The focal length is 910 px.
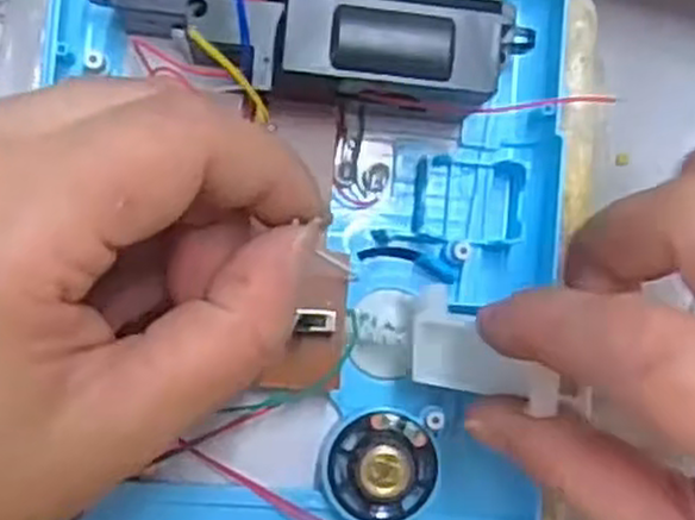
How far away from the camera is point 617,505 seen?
0.189 metres

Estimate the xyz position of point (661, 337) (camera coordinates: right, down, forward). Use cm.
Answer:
(5.7, 1.4, 16.4)

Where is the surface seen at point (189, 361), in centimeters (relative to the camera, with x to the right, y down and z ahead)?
(-3.0, 1.9, 17.4)

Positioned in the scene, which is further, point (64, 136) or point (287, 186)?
point (287, 186)

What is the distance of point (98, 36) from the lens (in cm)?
23.4

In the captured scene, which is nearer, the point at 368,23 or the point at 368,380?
the point at 368,23

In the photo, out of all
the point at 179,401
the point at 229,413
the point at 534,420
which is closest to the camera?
the point at 179,401

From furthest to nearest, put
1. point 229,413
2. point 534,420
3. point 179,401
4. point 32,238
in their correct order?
point 229,413 → point 534,420 → point 179,401 → point 32,238

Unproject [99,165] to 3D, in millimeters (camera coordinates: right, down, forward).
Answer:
(-42, -16, 154)

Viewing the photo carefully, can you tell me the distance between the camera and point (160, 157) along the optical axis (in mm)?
158

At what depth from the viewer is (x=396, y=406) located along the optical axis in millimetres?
242

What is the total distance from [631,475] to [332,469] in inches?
3.09

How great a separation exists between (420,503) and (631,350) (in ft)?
0.300

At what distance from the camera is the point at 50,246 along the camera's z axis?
150 millimetres

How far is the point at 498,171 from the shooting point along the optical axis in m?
0.246

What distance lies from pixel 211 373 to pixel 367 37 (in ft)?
0.272

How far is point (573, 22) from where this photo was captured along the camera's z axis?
0.245 meters

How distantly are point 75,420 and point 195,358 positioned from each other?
0.96 inches

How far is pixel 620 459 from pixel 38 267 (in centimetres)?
12.3

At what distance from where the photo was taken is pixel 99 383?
169 mm

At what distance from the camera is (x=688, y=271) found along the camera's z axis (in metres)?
0.170

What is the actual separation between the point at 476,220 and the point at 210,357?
0.324 feet
